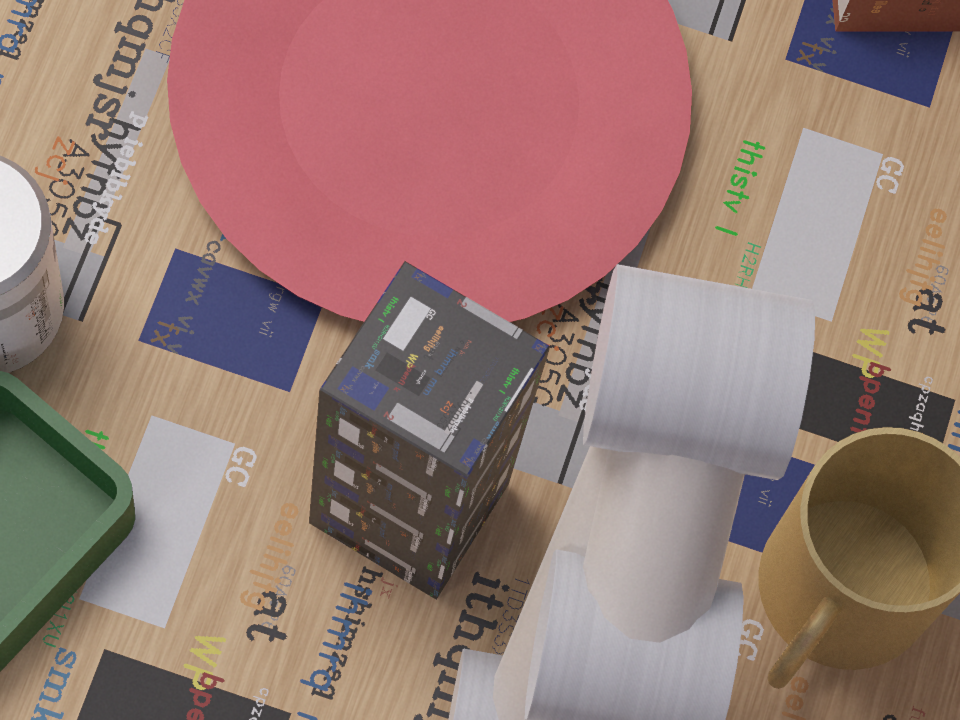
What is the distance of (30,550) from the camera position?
1.34 meters

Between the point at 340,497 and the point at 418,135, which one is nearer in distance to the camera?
the point at 340,497

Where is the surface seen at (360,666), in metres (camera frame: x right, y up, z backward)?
(-0.056, -0.145, -1.335)

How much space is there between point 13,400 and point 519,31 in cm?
32.6

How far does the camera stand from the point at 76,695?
1320 mm

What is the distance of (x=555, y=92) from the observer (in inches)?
56.66

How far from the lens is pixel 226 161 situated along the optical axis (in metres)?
1.40

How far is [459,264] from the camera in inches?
55.02

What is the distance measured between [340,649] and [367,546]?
51 millimetres

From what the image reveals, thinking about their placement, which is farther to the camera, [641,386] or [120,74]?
[120,74]

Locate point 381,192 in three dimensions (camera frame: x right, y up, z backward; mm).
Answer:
(-49, 84, -1413)

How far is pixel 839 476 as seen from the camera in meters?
1.33

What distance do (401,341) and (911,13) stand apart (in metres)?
0.41

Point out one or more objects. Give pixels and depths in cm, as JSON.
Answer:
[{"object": "box", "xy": [421, 428], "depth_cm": 116.8}]

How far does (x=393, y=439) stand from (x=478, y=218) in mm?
263

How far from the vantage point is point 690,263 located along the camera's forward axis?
1.42 meters

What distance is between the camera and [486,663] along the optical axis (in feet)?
4.16

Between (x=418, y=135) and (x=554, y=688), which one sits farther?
(x=418, y=135)
